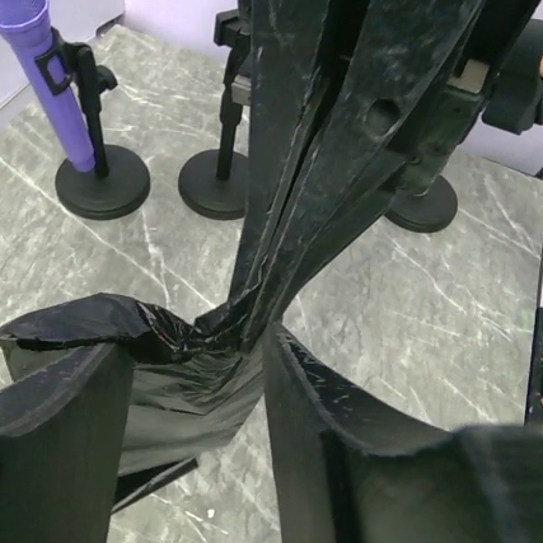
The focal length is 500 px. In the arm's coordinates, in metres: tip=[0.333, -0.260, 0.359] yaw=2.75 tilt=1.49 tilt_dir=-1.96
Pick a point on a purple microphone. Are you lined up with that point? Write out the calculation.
Purple microphone: at (14, 1)
Where the gripper would land if lowered straight down: (198, 330)
Error right in the picture ≈ -0.147 m
Error up in the picture ≈ 0.302 m
Picture right, in the arm's axes = (cos(yaw), sin(yaw)) = (cos(2.75), sin(2.75)) = (-0.924, 0.382)
Picture up, in the arm's axes = (-sin(yaw), cos(yaw)) = (-0.382, -0.924)
Move = error right × picture right + error up × picture up = -0.147 × (-0.924, 0.382) + 0.302 × (-0.382, -0.924) = (0.020, -0.335) m
Target = tip + move = (0.333, -0.260) + (0.020, -0.335) = (0.353, -0.595) m
Distance to move = √(0.020² + (-0.335)²) = 0.336 m
Lined up (within 0.02 m)? 0.336 ≥ 0.02, so no
